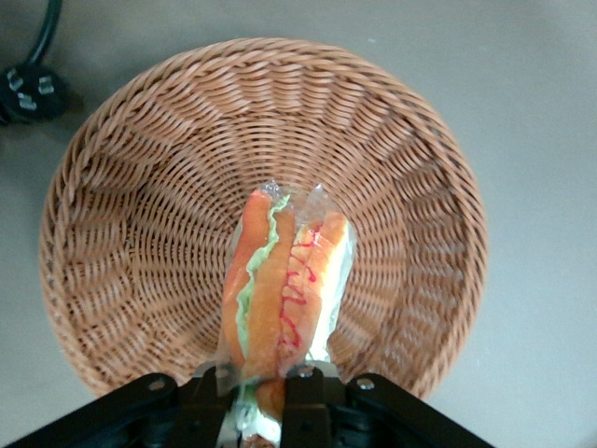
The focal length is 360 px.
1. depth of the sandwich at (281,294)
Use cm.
~14.0 cm
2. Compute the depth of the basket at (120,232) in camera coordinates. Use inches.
~10.3 in
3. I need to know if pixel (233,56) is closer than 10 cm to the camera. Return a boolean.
false
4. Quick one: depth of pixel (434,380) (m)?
~0.261 m
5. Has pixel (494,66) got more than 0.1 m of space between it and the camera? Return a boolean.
true
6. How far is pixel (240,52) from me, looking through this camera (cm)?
~20.9 cm
